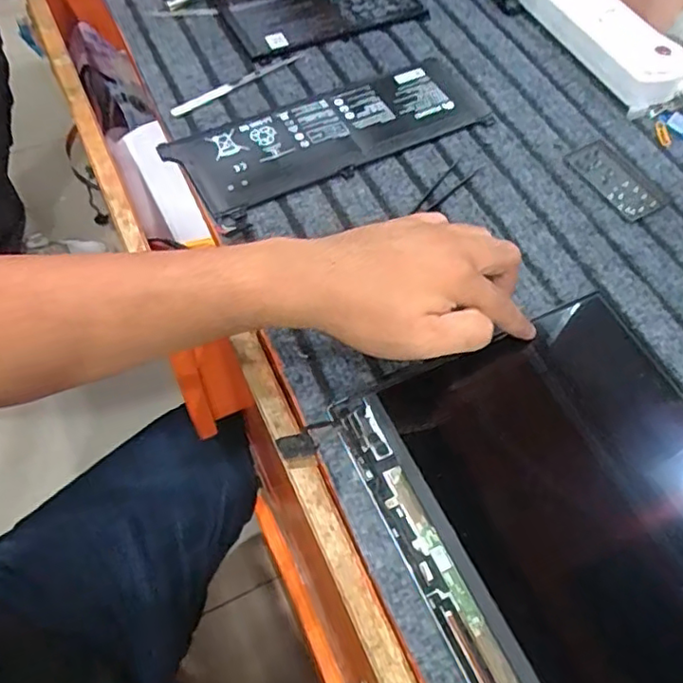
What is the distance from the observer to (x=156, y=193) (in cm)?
59.5

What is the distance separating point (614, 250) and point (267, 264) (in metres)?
0.28

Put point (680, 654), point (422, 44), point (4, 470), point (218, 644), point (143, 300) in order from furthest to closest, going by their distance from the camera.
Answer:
point (4, 470)
point (218, 644)
point (680, 654)
point (422, 44)
point (143, 300)

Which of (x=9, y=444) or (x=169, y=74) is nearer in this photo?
(x=169, y=74)

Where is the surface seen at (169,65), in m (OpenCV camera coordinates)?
(-0.153, -0.244, 0.541)

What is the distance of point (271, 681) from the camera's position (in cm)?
97.6

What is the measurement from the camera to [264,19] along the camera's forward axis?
1.871ft

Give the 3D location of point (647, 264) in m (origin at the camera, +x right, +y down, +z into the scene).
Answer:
(0.227, -0.057, 0.453)

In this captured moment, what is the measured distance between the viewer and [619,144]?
1.696 feet

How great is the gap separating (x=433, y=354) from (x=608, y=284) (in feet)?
0.61

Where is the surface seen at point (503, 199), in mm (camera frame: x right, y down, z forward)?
(128, -112, 483)

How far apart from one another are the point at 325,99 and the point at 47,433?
937mm

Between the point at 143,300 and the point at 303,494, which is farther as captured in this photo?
the point at 303,494

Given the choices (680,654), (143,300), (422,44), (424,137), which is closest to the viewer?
(143,300)

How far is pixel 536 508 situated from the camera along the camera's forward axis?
881 millimetres

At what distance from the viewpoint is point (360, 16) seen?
1.929 feet

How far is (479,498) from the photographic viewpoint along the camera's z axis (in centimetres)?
89.7

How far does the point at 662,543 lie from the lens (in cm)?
81.9

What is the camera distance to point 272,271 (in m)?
0.32

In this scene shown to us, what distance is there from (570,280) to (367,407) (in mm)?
183

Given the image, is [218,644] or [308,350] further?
[218,644]

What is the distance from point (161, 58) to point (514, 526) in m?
0.75

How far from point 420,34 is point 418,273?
363 mm
